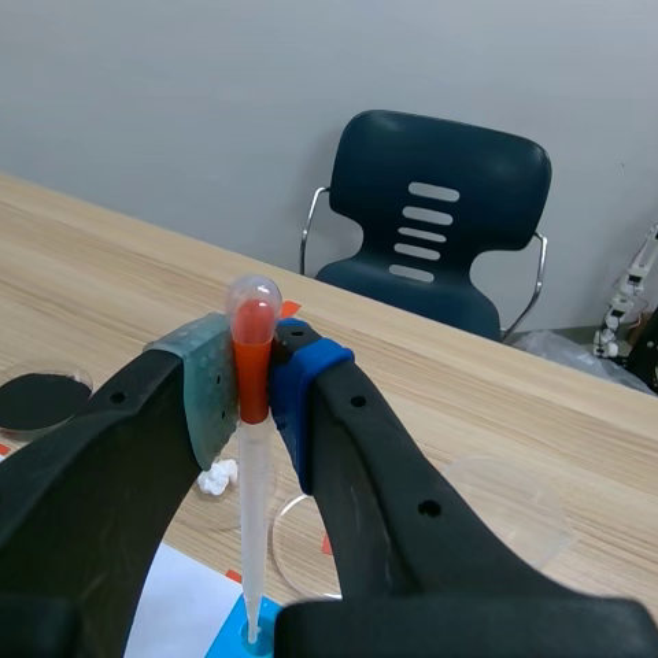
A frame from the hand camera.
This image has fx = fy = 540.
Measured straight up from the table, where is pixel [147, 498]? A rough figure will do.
27 cm

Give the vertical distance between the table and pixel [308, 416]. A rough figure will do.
28 cm

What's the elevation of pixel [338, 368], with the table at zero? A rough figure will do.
29 cm

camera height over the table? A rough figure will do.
35 cm

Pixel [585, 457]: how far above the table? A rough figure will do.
0 cm

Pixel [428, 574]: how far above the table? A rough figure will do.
30 cm

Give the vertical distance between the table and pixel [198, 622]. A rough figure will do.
0 cm

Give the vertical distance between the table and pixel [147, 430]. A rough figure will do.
28 cm

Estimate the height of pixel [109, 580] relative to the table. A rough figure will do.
27 cm

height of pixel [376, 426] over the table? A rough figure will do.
29 cm

